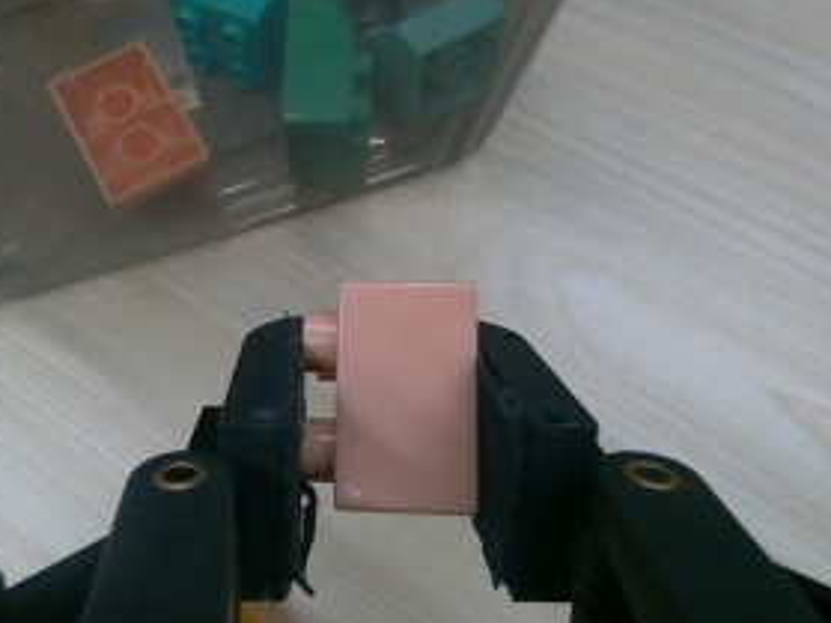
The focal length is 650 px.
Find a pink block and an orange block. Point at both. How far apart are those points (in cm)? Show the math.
Pink block: at (409, 394), depth ~ 9.2 cm
Orange block: at (129, 123), depth ~ 13.3 cm
Difference across the image ~ 7.3 cm
Depth difference = 13.3 - 9.2 = 4.1 cm
Distance = sqrt(difference across the image**2 + depth difference**2) = sqrt(7.3**2 + 4.1**2) = 8.4 cm
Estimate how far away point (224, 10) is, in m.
0.11
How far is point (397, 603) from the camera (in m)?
0.17
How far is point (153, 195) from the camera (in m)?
0.17
